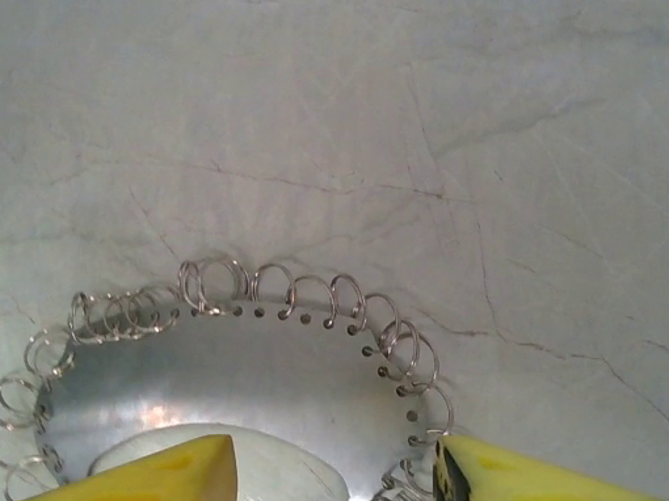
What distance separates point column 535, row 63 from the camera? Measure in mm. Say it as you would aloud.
two hundred three millimetres
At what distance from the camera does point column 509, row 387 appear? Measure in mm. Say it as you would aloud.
one hundred eighty-five millimetres
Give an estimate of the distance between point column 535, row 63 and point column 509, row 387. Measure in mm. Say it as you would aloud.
one hundred twenty-four millimetres
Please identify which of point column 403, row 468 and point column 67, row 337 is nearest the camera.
point column 403, row 468
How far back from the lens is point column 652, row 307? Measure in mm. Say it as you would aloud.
one hundred seventy-nine millimetres
